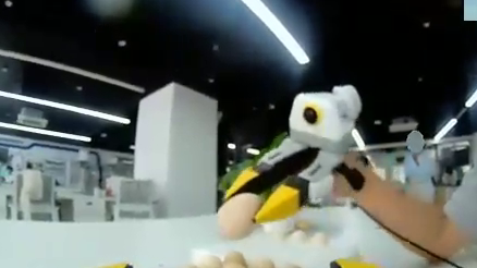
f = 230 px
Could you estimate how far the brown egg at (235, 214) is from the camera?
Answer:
21.8 cm.
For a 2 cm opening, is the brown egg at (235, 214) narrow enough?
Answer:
No.
